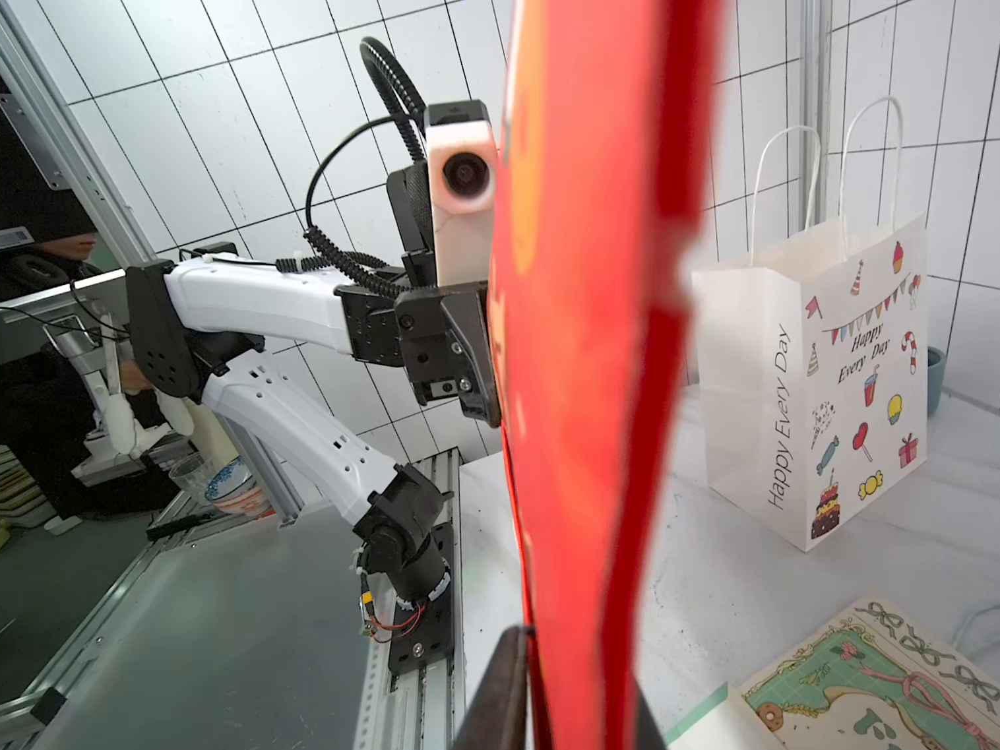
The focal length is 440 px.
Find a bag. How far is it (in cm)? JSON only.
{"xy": [811, 325], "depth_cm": 36.9}
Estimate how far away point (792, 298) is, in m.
0.368
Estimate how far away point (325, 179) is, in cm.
60.3
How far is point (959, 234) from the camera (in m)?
0.564
